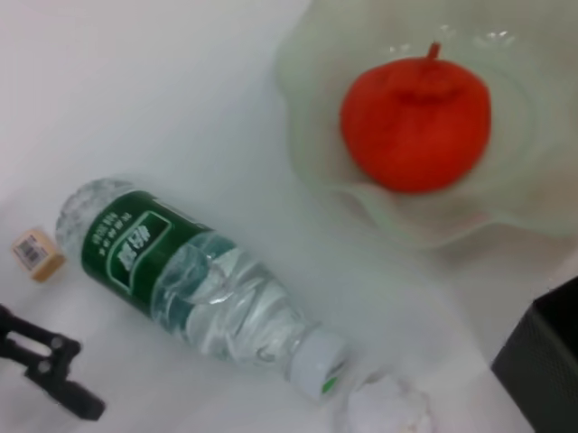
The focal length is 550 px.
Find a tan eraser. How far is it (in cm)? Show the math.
Pixel: (36, 253)
Edges: (22, 234), (53, 273)
Apparent span = √((53 - 22)² + (273 - 234)²) = 50 px
Real span ≈ 3.4 cm
Depth = focal length × real span / apparent span = 550 × 3.4 / 50 = 37.4 cm
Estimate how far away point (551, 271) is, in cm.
29.9
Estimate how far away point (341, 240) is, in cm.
33.1
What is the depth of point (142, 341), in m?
0.325
